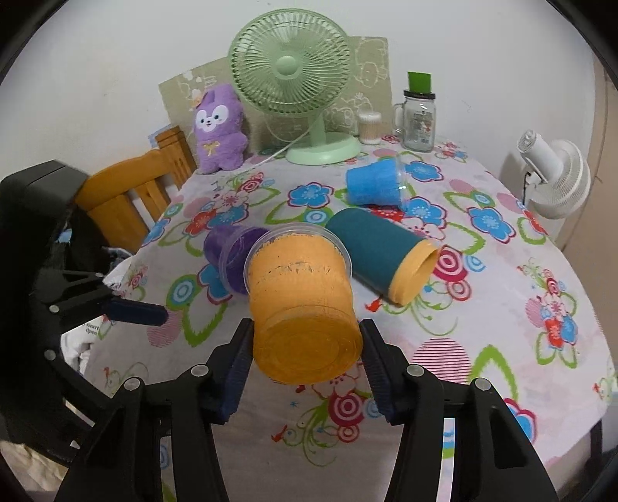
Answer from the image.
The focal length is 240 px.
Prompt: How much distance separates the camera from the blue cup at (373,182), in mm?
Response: Maybe 287 mm.

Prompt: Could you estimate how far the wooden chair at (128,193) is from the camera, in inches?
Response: It's roughly 24.8 in from the lens.

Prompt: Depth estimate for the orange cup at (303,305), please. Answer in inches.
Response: Estimated at 4.1 in.

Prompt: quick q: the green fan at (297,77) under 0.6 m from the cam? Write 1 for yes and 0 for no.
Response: 1

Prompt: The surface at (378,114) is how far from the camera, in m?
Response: Its depth is about 0.460 m.

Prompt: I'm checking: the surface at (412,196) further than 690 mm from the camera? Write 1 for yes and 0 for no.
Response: 0

